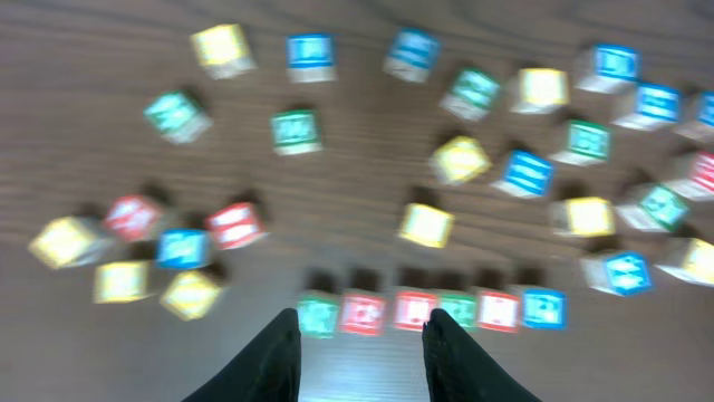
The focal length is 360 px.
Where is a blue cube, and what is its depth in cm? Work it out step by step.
Location: (184, 243)
Endpoints: (158, 249), (208, 249)
Size in pixels = 208 - 158 = 50 px
Actual size: about 3.9 cm
Distance = focal length * actual size / size in pixels = 360 * 3.9 / 50 = 28.1 cm
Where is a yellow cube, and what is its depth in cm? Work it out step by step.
Location: (427, 223)
Endpoints: (420, 244), (432, 208)
Size in pixels = sqrt((432 - 420)^2 + (244 - 208)^2) = 38 px
Actual size: about 3.2 cm
Distance = focal length * actual size / size in pixels = 360 * 3.2 / 38 = 30.3 cm
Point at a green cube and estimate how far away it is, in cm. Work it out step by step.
Location: (296, 133)
Endpoints: (274, 134), (317, 129)
Size in pixels = sqrt((317 - 274)^2 + (134 - 129)^2) = 43 px
Actual size: about 3.7 cm
Distance = focal length * actual size / size in pixels = 360 * 3.7 / 43 = 31.0 cm
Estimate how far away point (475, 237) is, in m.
0.334
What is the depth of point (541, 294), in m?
0.302
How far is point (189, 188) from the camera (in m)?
0.329
